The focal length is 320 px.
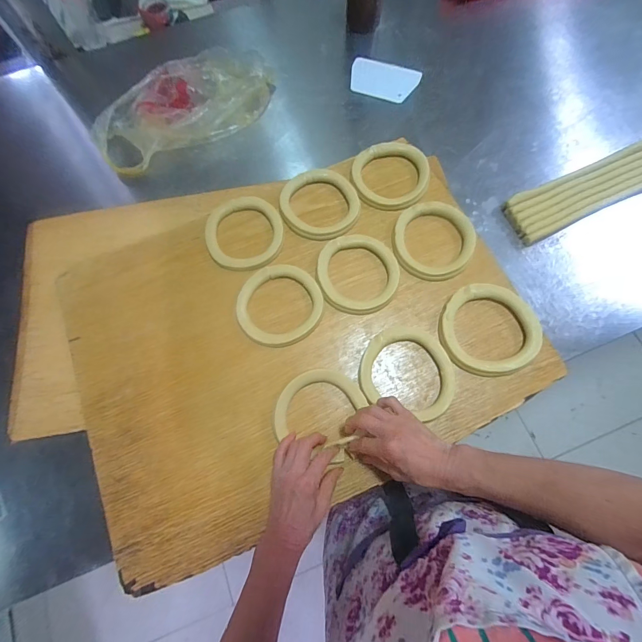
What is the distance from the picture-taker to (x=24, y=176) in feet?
2.597

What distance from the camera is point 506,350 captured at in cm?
51.7

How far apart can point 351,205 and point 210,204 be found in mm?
271

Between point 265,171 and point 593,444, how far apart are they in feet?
4.978

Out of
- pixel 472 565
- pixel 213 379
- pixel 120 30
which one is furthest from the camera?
pixel 120 30

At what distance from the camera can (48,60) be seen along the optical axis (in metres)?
0.809

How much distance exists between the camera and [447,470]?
381 mm

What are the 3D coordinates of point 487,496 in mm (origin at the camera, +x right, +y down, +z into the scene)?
(181, 191, 354)

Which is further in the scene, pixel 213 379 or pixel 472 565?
pixel 213 379

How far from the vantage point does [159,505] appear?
1.533 feet

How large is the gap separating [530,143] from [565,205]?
17.3 cm

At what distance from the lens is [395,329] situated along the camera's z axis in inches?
21.06

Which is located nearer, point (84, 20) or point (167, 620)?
point (84, 20)

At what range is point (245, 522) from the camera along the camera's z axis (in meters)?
0.462

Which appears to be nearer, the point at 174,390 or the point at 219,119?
the point at 174,390

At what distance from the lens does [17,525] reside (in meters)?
0.483

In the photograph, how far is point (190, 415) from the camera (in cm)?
51.1

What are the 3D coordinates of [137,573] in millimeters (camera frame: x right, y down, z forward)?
(-249, 343, 441)

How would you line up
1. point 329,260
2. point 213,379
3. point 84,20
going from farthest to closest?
point 84,20, point 329,260, point 213,379

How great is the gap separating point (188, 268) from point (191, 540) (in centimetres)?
42.5

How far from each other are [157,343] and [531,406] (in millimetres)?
1359

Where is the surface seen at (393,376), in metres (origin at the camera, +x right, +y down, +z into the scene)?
(0.117, 0.089, 0.519)

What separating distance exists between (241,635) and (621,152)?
98.5 cm
